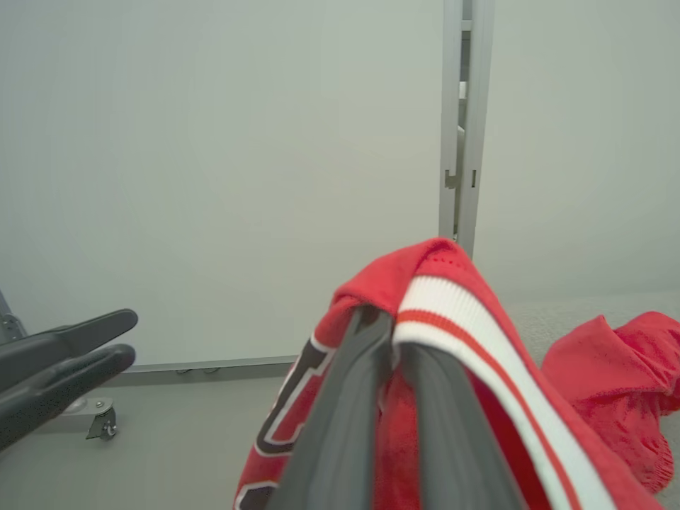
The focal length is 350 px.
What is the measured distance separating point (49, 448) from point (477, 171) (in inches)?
41.65

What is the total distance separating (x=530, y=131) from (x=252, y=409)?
2.722ft

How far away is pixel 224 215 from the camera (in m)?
0.719

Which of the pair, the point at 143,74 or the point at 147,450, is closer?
the point at 143,74

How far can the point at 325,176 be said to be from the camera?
679 mm

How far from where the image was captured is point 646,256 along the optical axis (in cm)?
70.7

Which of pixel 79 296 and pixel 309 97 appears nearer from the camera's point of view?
pixel 309 97

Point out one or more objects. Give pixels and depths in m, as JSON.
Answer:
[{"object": "shorts", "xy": [629, 375], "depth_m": 0.217}]

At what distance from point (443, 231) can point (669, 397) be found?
501 millimetres

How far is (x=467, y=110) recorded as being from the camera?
0.620 m

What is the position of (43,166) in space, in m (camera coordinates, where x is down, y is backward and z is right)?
(-0.163, -0.692, -0.544)

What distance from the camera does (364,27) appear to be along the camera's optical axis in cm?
57.6

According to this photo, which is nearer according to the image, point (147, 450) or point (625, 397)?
point (625, 397)

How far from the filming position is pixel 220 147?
0.666 metres

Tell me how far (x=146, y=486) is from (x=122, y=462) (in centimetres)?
9.2

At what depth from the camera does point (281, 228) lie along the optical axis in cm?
72.6

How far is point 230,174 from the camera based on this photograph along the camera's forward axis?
26.98 inches

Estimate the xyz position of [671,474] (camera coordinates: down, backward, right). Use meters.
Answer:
(0.155, -0.208, 0.231)
